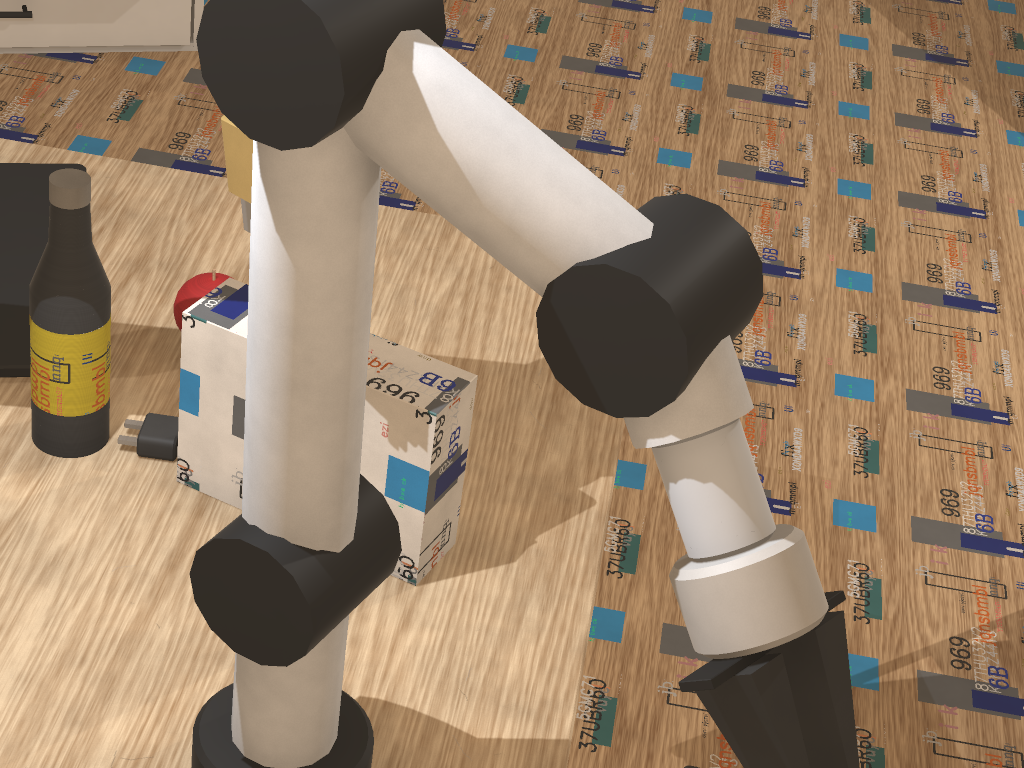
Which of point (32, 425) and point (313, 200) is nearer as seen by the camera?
point (313, 200)

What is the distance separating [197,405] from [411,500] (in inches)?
7.30

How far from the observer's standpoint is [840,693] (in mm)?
1110

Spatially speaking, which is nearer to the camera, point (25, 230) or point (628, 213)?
point (628, 213)

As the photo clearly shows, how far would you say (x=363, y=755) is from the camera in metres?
1.299

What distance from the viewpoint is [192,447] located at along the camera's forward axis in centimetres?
153.8

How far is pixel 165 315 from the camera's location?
5.752ft

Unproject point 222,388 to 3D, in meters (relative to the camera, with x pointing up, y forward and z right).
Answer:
(-0.003, 1.494, -0.214)

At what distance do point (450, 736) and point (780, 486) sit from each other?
54.25 inches

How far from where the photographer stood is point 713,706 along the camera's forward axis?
108.5cm

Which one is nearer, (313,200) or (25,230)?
(313,200)

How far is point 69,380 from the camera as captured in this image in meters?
1.531

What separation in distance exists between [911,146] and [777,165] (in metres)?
0.285

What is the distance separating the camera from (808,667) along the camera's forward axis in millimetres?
1109

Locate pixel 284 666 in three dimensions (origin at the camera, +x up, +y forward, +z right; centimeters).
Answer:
(-16.8, 120.3, -13.5)

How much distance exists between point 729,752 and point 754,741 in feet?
3.951

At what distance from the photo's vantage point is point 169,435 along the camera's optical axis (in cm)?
157.7
